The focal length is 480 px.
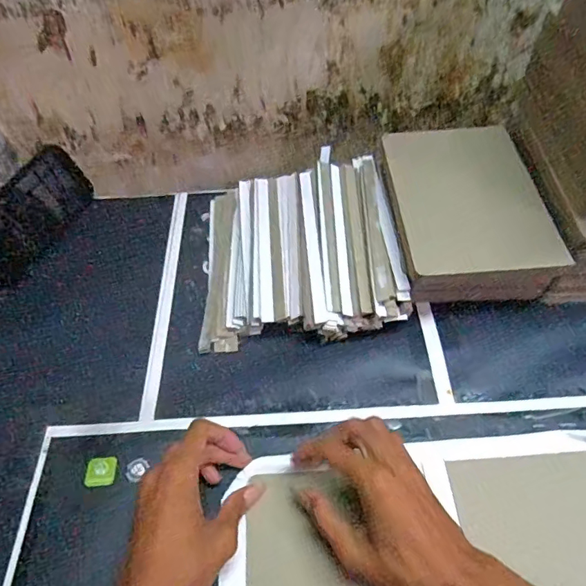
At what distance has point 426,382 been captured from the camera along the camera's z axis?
46.2 cm

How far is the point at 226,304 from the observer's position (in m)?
0.514

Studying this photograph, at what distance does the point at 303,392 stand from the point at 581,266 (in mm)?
330

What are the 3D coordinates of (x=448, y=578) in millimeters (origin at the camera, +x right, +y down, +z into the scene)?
(99, 182, 303)

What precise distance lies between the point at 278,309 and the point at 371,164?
0.773 ft

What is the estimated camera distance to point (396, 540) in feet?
1.040

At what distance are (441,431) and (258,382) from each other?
0.588ft

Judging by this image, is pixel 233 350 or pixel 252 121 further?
pixel 252 121

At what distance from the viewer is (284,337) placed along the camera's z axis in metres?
0.499

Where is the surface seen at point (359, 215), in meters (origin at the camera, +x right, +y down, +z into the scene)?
(0.075, -0.087, 0.538)

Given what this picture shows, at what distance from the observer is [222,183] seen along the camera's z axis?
722 mm

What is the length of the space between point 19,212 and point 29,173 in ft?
0.164

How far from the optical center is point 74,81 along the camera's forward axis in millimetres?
586

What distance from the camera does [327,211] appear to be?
545 mm

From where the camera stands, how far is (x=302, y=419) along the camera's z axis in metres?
0.442

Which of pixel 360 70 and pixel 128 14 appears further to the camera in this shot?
pixel 360 70

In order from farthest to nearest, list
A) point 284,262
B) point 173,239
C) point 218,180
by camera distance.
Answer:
point 218,180
point 173,239
point 284,262

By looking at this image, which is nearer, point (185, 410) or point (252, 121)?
point (185, 410)

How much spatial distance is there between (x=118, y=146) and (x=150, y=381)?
1.172 feet

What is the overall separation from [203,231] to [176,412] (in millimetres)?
238

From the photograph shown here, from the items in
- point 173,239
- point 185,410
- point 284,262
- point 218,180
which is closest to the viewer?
point 185,410

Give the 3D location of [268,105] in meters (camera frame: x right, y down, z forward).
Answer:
(-0.033, -0.250, 0.635)

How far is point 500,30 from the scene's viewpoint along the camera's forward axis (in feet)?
1.923
